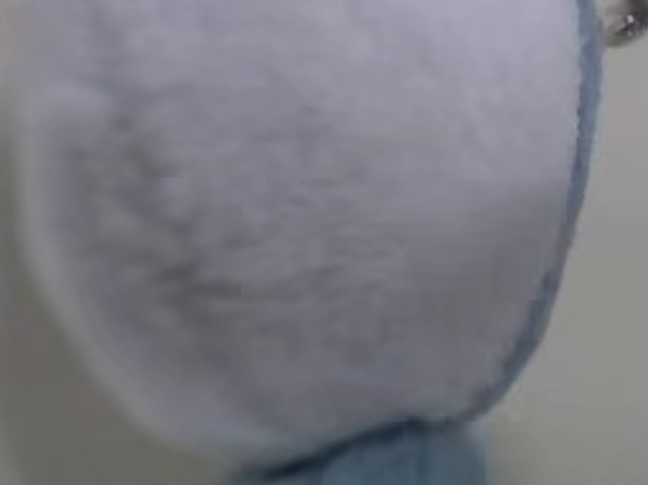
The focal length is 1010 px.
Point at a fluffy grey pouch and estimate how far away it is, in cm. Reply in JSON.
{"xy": [296, 110], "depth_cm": 9.5}
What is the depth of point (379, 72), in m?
0.095
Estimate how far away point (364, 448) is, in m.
0.105
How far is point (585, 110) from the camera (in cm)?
10.0
